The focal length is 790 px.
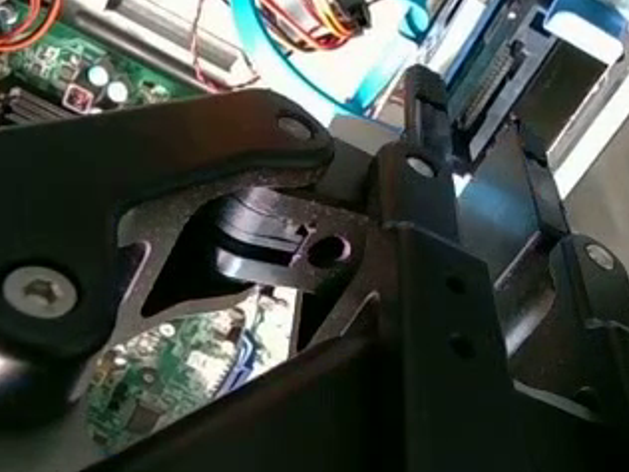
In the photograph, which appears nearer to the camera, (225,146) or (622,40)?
(225,146)

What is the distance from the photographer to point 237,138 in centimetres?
10.4

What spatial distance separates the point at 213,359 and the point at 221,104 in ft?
1.03

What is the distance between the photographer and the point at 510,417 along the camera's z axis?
0.08 meters

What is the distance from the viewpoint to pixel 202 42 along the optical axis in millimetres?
336

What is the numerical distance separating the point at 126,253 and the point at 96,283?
0.01m

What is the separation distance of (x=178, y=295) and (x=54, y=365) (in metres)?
0.04

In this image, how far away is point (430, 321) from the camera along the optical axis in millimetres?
85

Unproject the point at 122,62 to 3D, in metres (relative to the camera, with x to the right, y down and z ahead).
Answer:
(-0.079, -0.072, 0.335)

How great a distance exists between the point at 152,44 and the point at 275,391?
0.28 m

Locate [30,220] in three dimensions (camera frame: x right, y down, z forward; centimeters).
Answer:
(-2.7, -0.2, 7.9)

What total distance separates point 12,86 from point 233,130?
0.880 ft

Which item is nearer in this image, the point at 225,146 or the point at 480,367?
the point at 480,367

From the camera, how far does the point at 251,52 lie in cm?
16.9

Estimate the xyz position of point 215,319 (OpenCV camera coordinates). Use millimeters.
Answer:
(-47, 41, 398)

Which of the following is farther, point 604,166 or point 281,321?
point 281,321

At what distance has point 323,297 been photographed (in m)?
0.12

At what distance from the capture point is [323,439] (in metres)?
0.07

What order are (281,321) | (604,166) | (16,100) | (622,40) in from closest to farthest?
1. (622,40)
2. (604,166)
3. (16,100)
4. (281,321)

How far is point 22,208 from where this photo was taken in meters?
0.08

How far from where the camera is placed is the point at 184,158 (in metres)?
0.10

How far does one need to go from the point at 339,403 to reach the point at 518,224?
2.75 inches

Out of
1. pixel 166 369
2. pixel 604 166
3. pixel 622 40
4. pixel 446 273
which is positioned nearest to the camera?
pixel 446 273
